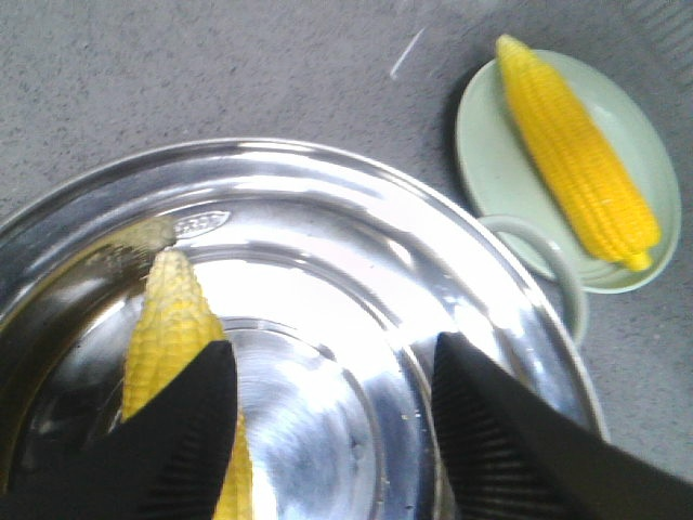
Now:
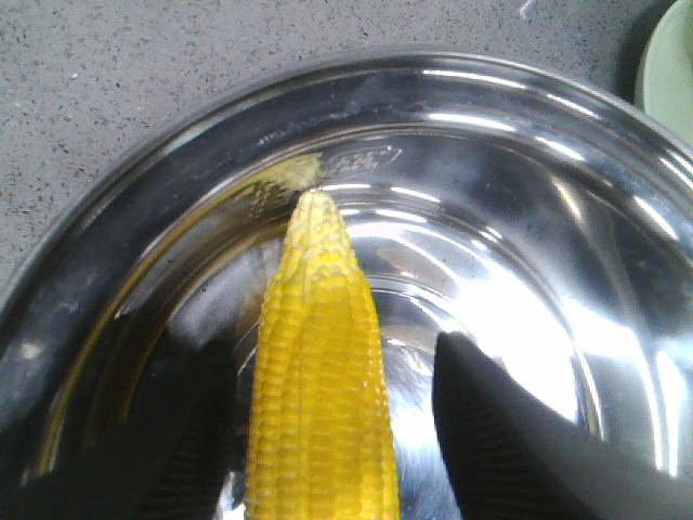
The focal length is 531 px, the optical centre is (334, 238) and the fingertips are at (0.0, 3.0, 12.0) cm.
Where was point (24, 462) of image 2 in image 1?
out of view
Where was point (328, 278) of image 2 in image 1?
[180, 323]
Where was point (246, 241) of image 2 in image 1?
[119, 296]
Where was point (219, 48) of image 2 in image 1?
[89, 130]
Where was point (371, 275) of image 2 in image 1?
[229, 317]
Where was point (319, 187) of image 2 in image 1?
[173, 246]
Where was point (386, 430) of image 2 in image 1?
[238, 445]
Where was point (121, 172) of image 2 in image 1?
out of view
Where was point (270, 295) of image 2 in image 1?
[131, 342]
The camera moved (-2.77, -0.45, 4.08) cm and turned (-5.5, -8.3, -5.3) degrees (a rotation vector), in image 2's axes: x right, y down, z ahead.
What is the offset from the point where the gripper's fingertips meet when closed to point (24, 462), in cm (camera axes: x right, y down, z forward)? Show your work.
In image 1: out of view, so can't triangulate
Depth ≈ 11.7 cm
Right of the camera = (x − centre x) × depth ÷ focal length = (24 − 334) × 11.7 ÷ 531 = -6.8 cm
Down from the camera = (y − centre y) × depth ÷ focal length = (462 − 238) × 11.7 ÷ 531 = 4.9 cm
From the fingertips = (right, down, depth) − fingertips = (-6.8, 4.9, 11.7) − (0.0, 3.0, 12.0) = (-6.8, 1.9, -0.3) cm
Is that point where the fingertips would close? no
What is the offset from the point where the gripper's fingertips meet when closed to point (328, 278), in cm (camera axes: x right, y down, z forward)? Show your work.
In image 1: (180, 323)
Lens distortion: small
With the camera's turn undone = (180, 323) rotated by (5.5, 8.3, 5.3) degrees = (257, 259)
Shift in x = 257 − 328 = -71 px
Pixels from centre = 257 − 334 = -77 px
Depth = (focal length × move right − pixels from centre × move ahead) ÷ shift = (531 × (-2.77) − (-77) × 4.08) ÷ (-71) = (-1470.87 − (-314.16)) ÷ (-71) = -1156.71 ÷ (-71) = 16.3 cm
Right of the camera = (x − centre x) × depth ÷ focal length = (328 − 334) × 16.3 ÷ 531 = -0.2 cm
Down from the camera = (y − centre y) × depth ÷ focal length = (278 − 238) × 16.3 ÷ 531 = 1.2 cm
From the fingertips = (right, down, depth) − fingertips = (-0.2, 1.2, 16.3) − (0.0, 3.0, 12.0) = (-0.2, -1.8, 4.3) cm
Is that point where the fingertips would close? no
